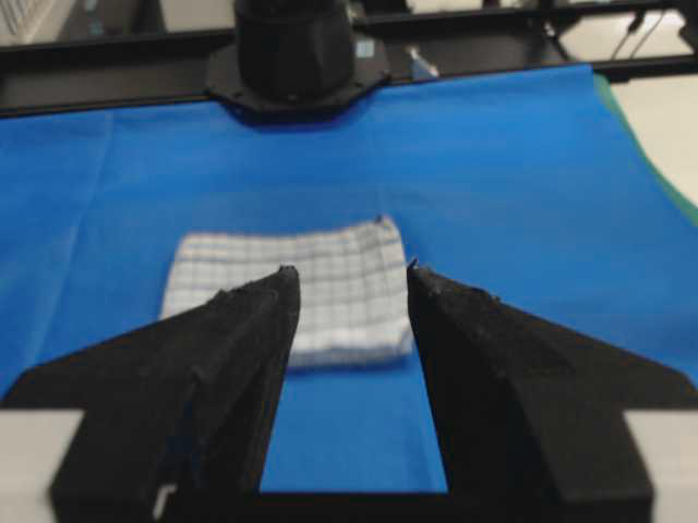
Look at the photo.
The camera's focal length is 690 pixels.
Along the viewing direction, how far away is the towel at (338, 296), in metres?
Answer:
About 0.52 metres.
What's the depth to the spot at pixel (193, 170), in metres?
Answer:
The spot at pixel (193, 170) sits about 0.67 metres away.
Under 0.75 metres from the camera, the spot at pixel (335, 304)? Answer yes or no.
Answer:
Yes
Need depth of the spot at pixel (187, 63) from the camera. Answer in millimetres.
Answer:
About 863 millimetres.
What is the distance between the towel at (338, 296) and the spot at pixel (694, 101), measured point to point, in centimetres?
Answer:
My estimate is 48 centimetres.
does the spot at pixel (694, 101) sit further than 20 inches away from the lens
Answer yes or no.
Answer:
Yes
